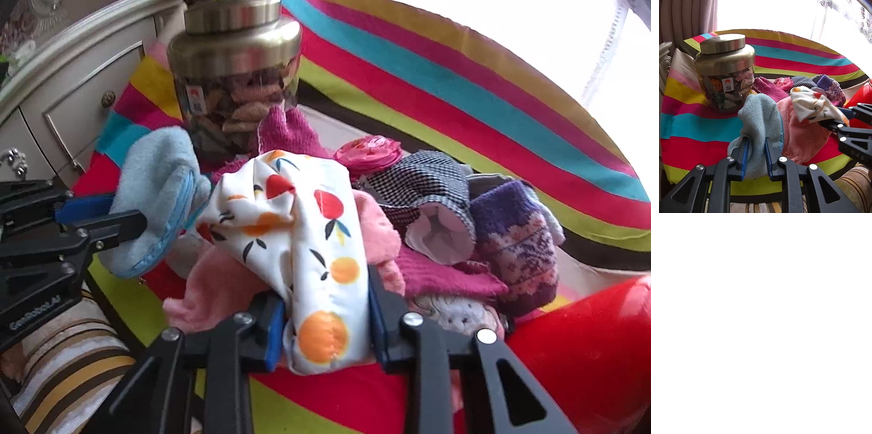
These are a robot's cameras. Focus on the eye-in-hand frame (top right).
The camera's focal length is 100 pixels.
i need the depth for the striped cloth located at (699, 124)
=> Roughly 19.3 cm.
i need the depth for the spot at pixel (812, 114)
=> Roughly 13.9 cm.
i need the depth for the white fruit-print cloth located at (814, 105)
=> Roughly 13.7 cm.
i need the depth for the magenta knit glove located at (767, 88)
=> Roughly 22.5 cm.
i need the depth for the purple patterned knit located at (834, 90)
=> Roughly 28.0 cm.
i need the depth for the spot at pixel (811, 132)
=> Roughly 15.9 cm.
